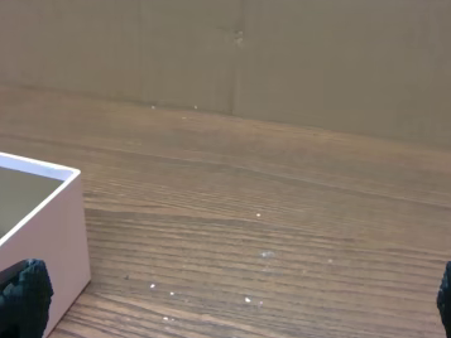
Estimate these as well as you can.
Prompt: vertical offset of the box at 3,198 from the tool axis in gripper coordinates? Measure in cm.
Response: down by 10.2 centimeters

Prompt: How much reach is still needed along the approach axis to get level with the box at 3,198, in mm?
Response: approximately 187 millimeters

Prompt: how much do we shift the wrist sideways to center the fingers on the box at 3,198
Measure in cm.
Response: left by 18.0 centimeters

